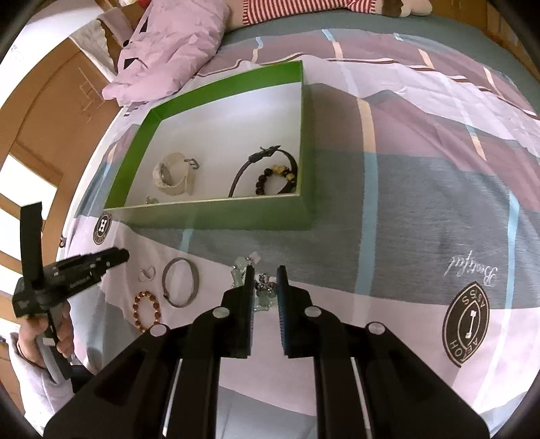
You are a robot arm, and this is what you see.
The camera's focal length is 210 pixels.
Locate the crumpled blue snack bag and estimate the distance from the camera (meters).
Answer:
can't see any crumpled blue snack bag
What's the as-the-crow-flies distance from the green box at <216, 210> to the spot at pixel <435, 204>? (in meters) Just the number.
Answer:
0.217
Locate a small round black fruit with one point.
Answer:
not in this picture
